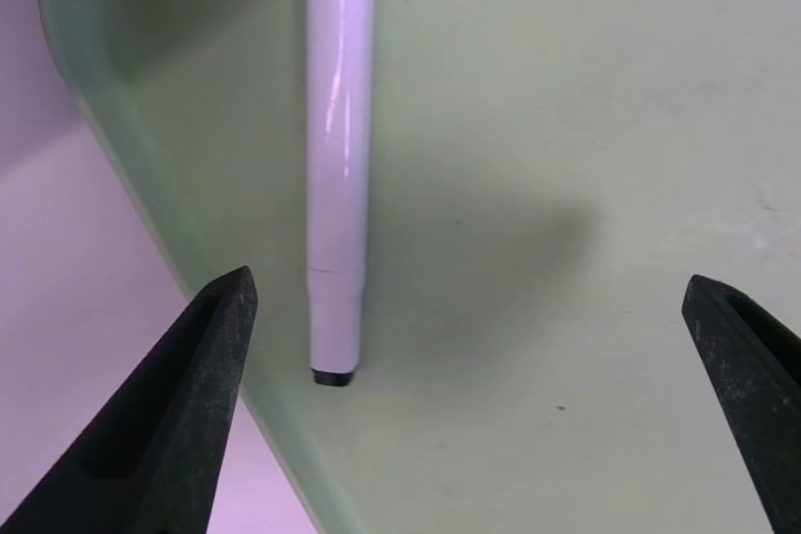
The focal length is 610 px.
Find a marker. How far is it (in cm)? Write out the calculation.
Position in the image: (335, 160)
Opposite edges: (306, 180), (367, 180)
Apparent span = 367 − 306 = 61 px
Physical span ≈ 1.6 cm
Depth = focal length × physical span ÷ apparent span = 610 × 1.6 ÷ 61 = 16.0 cm
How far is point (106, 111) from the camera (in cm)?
17.8
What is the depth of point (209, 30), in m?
0.166
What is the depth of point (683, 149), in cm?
15.6
